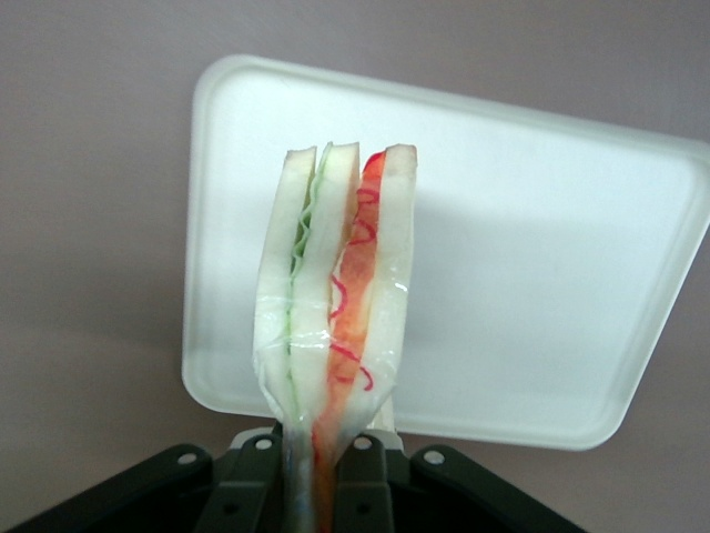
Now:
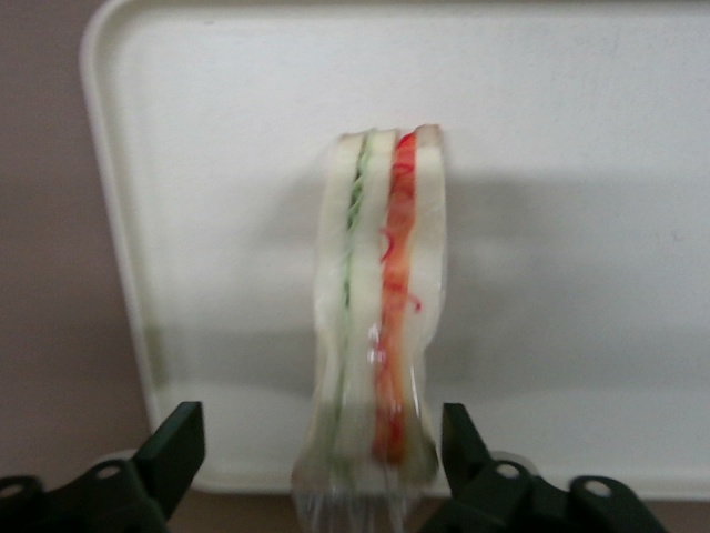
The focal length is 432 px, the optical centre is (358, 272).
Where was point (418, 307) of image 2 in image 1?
moved
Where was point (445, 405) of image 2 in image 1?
on the gripper
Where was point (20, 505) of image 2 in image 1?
on the gripper
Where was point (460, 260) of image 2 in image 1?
[428, 266]
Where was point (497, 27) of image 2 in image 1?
[473, 128]
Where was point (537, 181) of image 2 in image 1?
[482, 224]
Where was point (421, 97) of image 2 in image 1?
[421, 160]
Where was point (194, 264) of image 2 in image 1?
[248, 241]
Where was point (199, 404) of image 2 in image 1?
on the gripper
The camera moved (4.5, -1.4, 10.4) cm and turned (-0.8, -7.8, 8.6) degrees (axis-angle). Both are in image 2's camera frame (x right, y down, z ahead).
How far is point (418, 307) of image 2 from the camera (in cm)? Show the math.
In image 1: it moved, so can't triangulate
Estimated depth: about 14.7 cm
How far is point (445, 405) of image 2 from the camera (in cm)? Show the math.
In image 1: it moves with the camera, so can't triangulate
Estimated depth: about 14.4 cm
